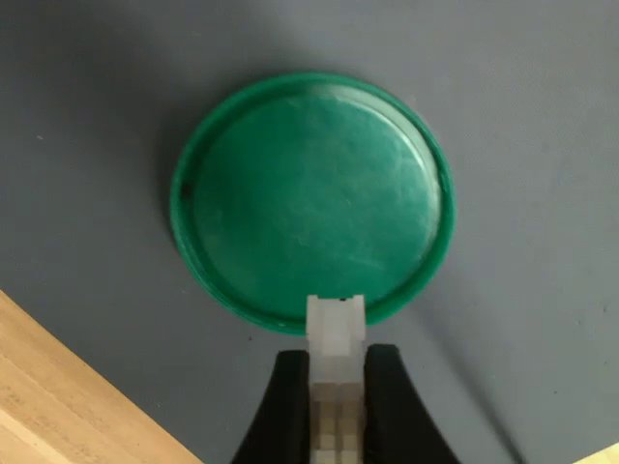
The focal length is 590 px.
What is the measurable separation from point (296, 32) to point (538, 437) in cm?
18.1

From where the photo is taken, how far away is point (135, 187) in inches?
7.24

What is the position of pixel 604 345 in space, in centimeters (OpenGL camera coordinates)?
(10.7, -4.1, -21.6)

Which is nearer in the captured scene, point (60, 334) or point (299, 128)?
point (299, 128)

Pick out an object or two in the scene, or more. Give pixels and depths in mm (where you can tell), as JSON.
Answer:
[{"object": "small white terminal", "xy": [336, 340]}, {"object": "green lid", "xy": [311, 196], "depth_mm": 185}]

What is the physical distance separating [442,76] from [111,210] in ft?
0.359

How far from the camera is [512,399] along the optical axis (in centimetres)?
22.6

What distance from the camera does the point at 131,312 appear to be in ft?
0.672

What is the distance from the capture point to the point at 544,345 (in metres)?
0.215

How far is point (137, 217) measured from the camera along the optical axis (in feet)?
0.619

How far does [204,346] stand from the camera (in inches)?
8.35

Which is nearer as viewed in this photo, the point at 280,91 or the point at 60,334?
the point at 280,91

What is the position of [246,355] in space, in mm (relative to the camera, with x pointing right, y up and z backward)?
(-23, -45, -214)

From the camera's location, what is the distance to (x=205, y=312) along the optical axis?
20.6 cm

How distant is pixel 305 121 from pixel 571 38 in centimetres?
7.8

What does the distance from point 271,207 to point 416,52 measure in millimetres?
63

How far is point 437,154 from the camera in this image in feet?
0.588
